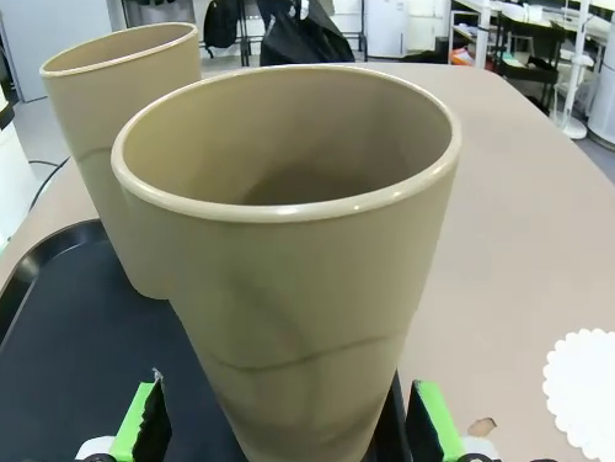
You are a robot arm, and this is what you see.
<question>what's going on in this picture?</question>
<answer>a gripper with green-edged fingers is close to a tan cup, with another similar cup behind it, a dark tray and a white scalloped item on a beige table, and a cluttered room in the background.</answer>
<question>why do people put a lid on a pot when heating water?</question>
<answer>it keeps the heat in so the water boils faster.</answer>
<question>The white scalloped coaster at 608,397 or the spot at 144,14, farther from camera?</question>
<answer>The spot at 144,14.</answer>
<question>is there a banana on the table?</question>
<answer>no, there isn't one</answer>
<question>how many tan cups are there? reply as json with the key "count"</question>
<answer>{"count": 2}</answer>
